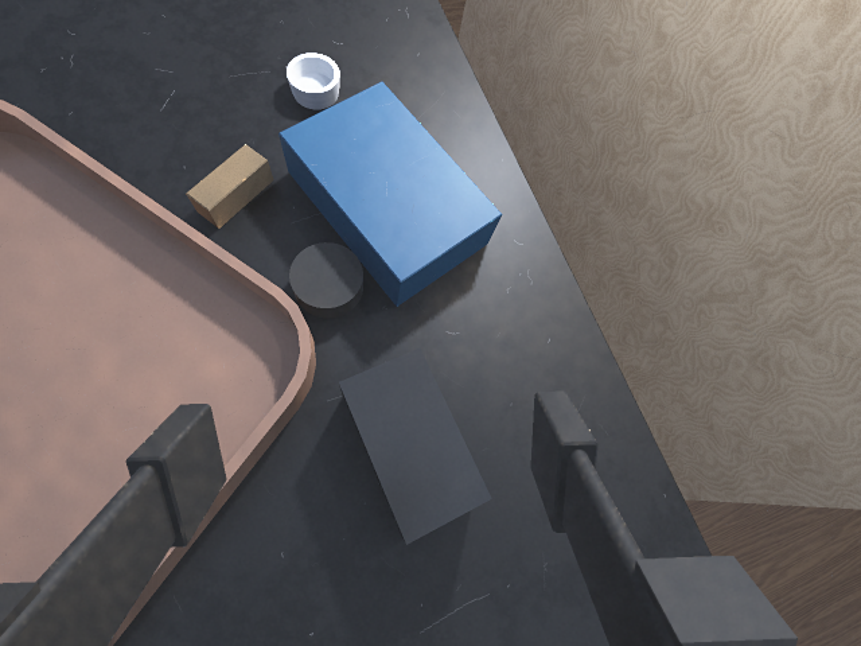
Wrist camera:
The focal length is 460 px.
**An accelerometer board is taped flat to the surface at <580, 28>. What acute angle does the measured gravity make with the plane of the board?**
0 degrees

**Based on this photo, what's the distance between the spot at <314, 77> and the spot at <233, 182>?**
13 cm

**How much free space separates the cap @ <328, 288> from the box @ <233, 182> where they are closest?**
6 cm

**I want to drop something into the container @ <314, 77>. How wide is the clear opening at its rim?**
3 cm

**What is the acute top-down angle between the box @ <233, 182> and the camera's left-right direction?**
53 degrees

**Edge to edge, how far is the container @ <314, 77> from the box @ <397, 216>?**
3 cm

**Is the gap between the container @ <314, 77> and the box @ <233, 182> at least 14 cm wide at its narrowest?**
Nope

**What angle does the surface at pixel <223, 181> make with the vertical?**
90 degrees

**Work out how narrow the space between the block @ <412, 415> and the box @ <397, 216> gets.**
4 cm

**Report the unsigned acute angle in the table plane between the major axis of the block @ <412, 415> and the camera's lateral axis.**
65 degrees

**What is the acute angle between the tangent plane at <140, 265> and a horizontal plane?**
0 degrees

